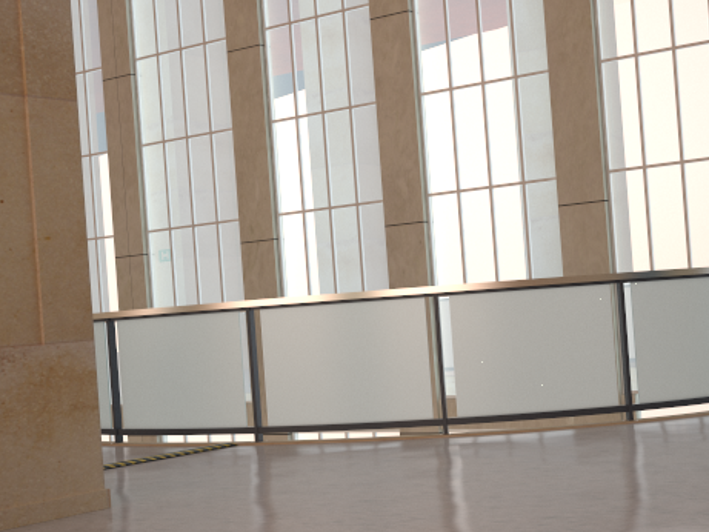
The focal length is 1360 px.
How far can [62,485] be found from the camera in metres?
11.4

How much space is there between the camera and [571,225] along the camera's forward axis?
20.8m

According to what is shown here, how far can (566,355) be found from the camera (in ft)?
52.0

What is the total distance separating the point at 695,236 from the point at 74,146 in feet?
35.7

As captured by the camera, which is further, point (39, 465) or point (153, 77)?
point (153, 77)

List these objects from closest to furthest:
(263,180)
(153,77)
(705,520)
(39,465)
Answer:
1. (705,520)
2. (39,465)
3. (263,180)
4. (153,77)

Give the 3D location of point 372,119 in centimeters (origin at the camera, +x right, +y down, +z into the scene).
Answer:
(32, -250, 2326)

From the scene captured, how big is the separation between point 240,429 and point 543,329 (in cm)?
396

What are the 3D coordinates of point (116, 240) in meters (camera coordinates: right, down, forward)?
(-4.68, -0.49, 26.90)

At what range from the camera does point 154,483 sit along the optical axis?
13.3 metres

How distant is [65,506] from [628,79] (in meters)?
12.1

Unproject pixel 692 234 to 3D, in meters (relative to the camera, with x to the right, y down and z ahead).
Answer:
(4.95, -0.46, 19.79)

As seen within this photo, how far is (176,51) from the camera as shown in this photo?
2600 cm

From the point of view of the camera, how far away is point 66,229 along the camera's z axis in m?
11.6

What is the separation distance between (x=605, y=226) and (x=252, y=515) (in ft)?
36.6

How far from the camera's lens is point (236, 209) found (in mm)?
25182

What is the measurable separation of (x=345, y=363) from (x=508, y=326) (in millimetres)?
2001

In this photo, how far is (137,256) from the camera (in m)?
26.5

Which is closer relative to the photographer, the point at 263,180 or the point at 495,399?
the point at 495,399

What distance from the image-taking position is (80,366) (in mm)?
11644

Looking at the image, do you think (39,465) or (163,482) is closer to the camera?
(39,465)

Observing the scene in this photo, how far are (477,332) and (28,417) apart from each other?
20.6ft

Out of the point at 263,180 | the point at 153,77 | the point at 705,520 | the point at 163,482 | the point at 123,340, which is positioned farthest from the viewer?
the point at 153,77
